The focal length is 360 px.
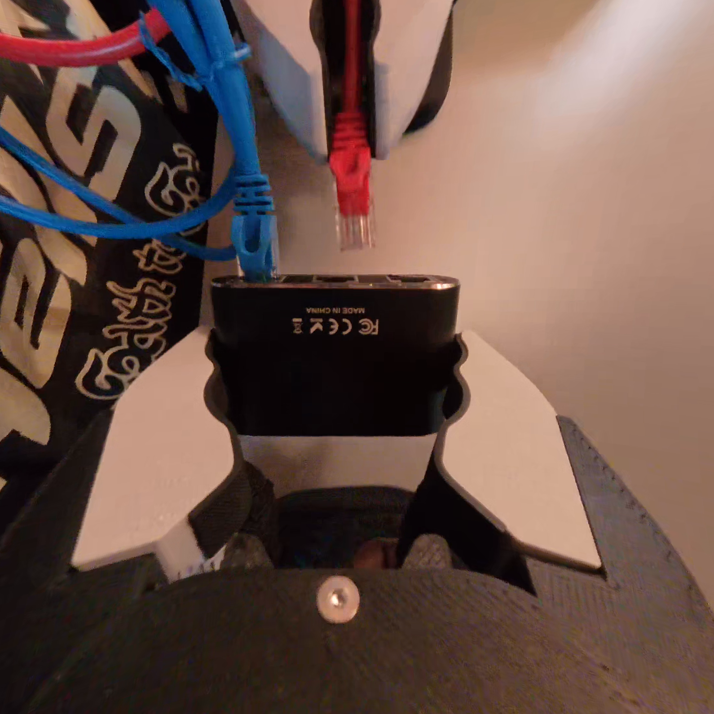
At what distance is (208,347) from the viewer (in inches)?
4.28

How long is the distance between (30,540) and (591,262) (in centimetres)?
31.0

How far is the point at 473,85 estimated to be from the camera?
271mm

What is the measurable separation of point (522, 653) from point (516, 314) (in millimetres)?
219

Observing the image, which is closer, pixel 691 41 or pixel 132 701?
pixel 132 701

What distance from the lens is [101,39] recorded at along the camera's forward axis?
9.7cm

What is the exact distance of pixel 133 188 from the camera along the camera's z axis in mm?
204

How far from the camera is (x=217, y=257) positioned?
0.183m

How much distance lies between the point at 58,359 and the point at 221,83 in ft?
0.559

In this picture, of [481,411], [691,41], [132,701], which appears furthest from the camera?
[691,41]

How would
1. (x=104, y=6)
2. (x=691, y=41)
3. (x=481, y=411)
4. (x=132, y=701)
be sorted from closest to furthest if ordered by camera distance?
1. (x=132, y=701)
2. (x=481, y=411)
3. (x=104, y=6)
4. (x=691, y=41)

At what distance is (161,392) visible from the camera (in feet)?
0.294

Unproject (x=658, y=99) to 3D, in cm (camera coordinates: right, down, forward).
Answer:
(24.2, -20.8, 30.2)

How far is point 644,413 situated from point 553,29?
0.308 m

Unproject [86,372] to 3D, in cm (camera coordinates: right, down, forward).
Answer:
(-14.7, 0.8, 18.8)

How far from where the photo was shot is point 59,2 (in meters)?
0.167

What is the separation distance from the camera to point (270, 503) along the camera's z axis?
0.175m

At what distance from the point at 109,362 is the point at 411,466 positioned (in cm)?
17.9

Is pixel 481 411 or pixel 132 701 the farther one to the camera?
pixel 481 411

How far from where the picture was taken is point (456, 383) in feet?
0.329

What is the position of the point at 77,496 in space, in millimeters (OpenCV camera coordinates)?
(-52, 26, 65)

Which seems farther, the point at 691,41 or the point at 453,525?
the point at 691,41

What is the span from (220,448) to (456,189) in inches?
9.48
